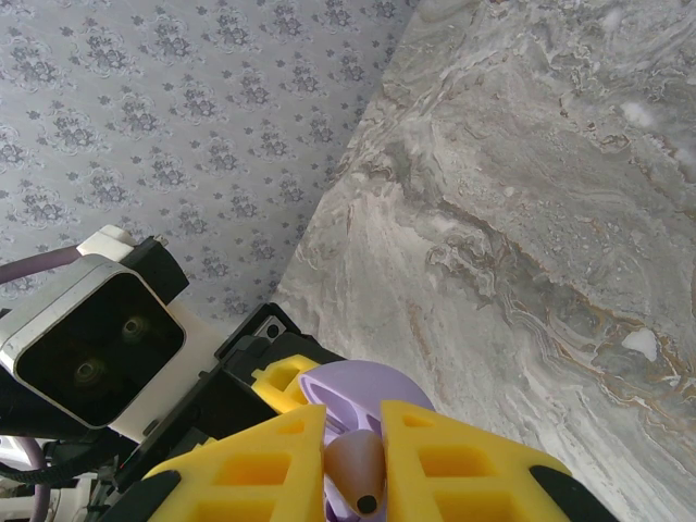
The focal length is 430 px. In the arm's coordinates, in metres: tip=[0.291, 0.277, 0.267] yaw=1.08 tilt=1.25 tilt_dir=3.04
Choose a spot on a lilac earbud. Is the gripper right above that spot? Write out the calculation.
Lilac earbud: pixel (357, 470)
Where the gripper would land: (354, 422)
Error right in the image ~ 0.003 m
Error up in the image ~ -0.011 m
Image right, in the arm's axes = (cos(yaw), sin(yaw)) = (cos(1.08), sin(1.08)) = (0.471, 0.882)
Image up, in the arm's axes = (-sin(yaw), cos(yaw)) = (-0.882, 0.471)
Move = error right * image right + error up * image up = 0.003 * (0.471, 0.882) + (-0.011) * (-0.882, 0.471) = (0.011, -0.003) m
New position = tip + move = (0.291, 0.277) + (0.011, -0.003) = (0.302, 0.274) m
Distance to move = sqrt(0.011**2 + (-0.003)**2) = 0.011 m
Lined up (within 0.02 m)? 0.011 < 0.02, so yes
